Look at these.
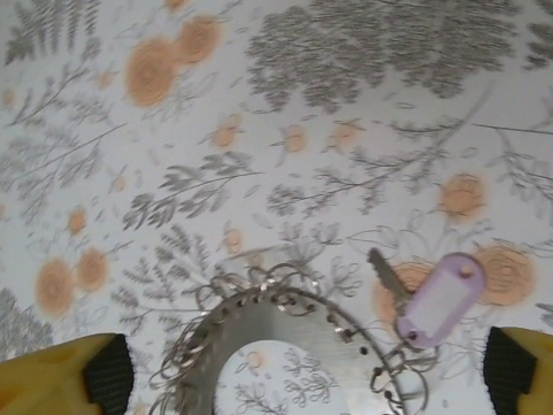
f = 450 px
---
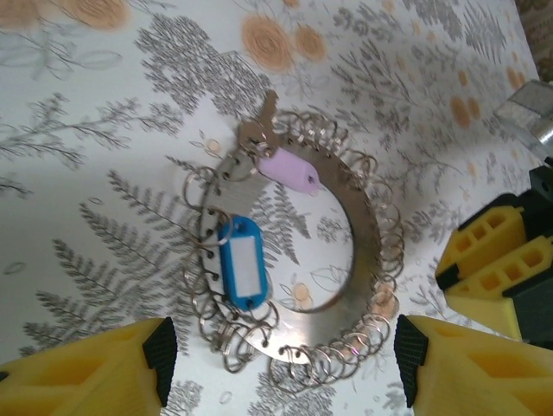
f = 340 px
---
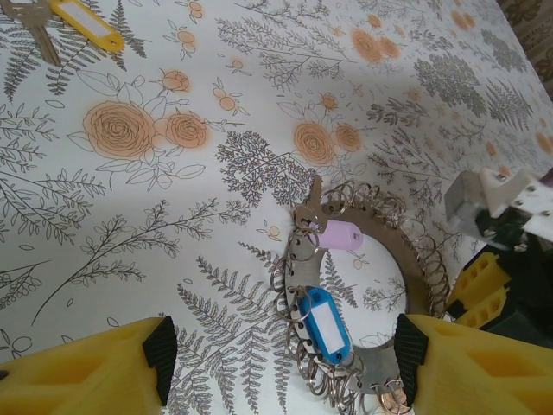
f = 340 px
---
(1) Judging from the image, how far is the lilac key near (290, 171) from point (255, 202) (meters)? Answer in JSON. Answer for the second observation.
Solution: {"estimate_m": 0.034}
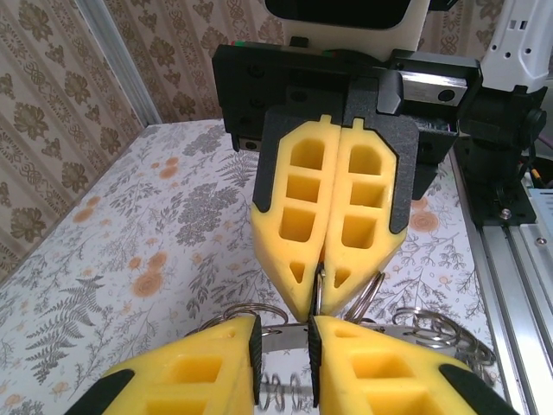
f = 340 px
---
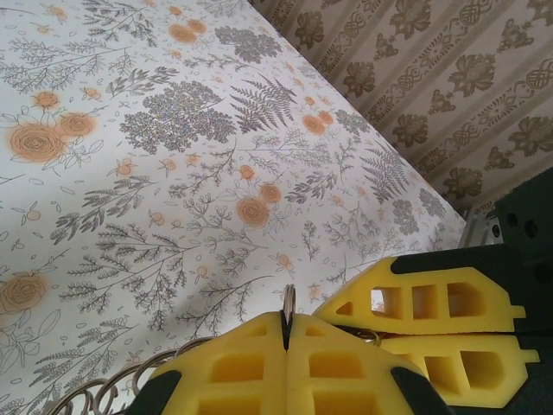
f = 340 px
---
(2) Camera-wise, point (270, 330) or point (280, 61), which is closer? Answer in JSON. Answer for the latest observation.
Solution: {"estimate": "point (270, 330)"}
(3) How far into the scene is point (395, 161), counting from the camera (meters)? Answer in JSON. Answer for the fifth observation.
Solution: {"estimate_m": 0.595}
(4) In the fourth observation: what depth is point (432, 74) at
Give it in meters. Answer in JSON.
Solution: {"estimate_m": 0.131}
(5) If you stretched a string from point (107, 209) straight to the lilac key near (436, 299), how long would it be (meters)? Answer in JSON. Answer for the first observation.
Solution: {"estimate_m": 0.223}
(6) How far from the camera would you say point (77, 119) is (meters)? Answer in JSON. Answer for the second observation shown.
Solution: {"estimate_m": 0.152}
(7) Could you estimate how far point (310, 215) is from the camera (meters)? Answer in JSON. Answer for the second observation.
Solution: {"estimate_m": 0.220}
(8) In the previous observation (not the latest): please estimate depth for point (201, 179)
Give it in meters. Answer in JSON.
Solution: {"estimate_m": 0.655}
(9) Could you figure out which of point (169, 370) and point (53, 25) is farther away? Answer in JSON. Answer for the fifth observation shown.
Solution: {"estimate": "point (53, 25)"}
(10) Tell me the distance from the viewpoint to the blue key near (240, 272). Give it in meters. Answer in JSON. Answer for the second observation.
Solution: {"estimate_m": 0.174}
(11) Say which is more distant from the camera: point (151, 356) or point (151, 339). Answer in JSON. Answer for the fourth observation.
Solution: {"estimate": "point (151, 339)"}
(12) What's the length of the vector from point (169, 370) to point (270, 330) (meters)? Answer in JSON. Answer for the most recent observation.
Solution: {"estimate_m": 0.025}
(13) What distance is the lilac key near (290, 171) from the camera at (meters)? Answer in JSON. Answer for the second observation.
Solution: {"estimate_m": 0.215}
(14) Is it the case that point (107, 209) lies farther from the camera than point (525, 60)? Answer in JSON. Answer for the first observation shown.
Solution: {"estimate": true}
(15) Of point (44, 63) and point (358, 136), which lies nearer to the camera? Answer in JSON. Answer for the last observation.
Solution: {"estimate": "point (44, 63)"}
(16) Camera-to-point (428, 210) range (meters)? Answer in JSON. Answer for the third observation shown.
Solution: {"estimate_m": 0.324}
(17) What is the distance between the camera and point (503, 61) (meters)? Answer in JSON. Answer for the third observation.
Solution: {"estimate_m": 0.577}
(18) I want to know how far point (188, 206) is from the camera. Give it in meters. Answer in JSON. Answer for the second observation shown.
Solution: {"estimate_m": 0.174}
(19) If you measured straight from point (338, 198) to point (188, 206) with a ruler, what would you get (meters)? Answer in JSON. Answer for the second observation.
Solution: {"estimate_m": 0.109}
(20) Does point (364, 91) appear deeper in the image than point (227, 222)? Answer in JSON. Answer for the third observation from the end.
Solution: {"estimate": true}
